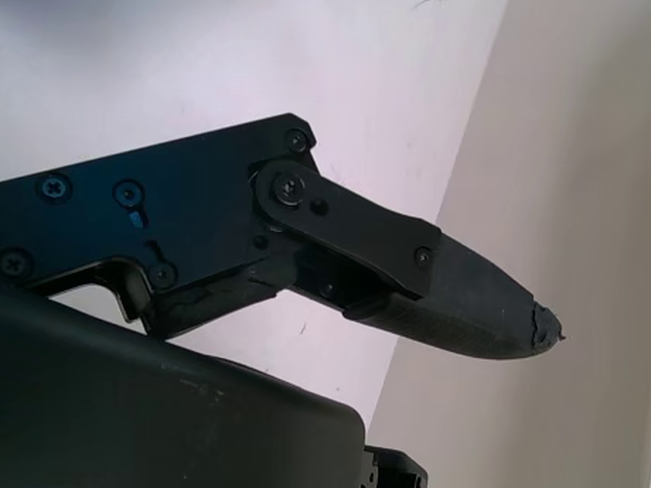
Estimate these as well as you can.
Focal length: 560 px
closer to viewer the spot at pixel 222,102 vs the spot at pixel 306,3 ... The spot at pixel 222,102.
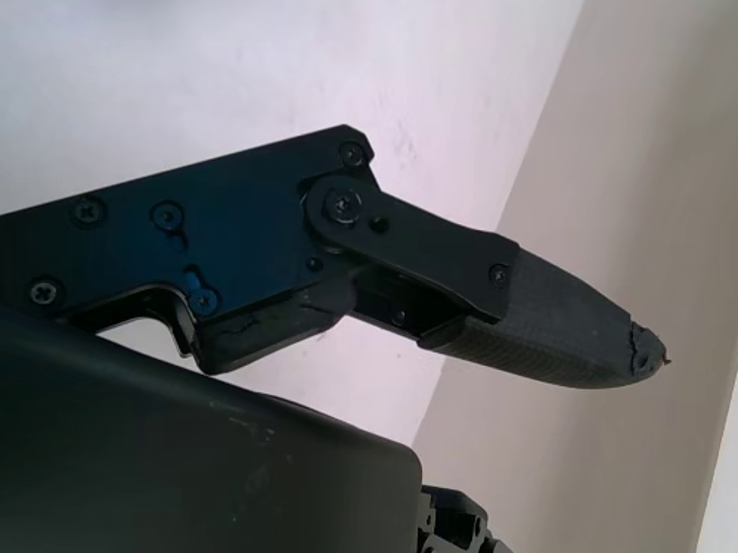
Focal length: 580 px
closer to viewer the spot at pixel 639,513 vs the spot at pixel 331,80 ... The spot at pixel 331,80.
